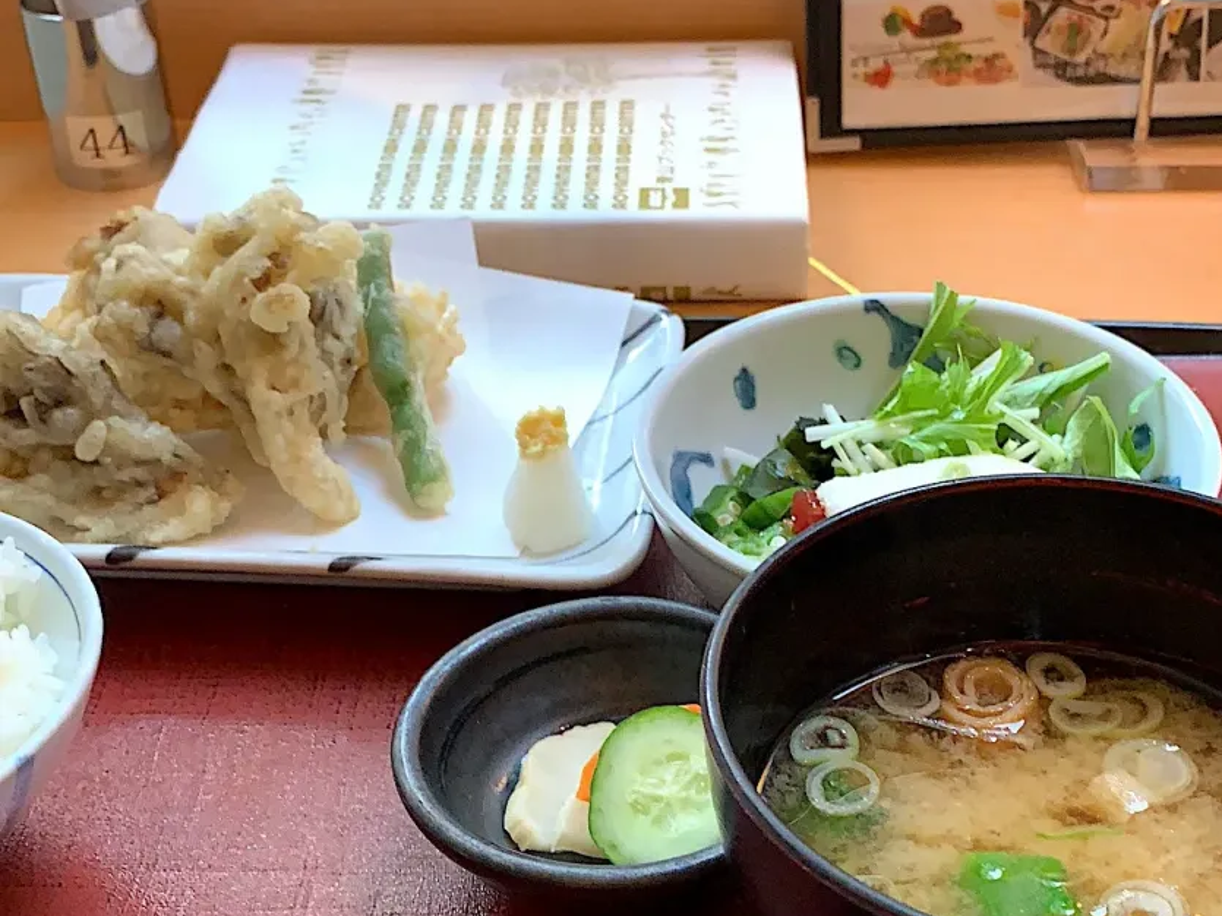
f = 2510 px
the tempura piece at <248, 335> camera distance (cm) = 58
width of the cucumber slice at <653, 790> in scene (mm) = 32
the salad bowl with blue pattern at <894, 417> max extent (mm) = 128
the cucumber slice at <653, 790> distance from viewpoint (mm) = 488
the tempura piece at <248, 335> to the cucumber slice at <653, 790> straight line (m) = 0.16
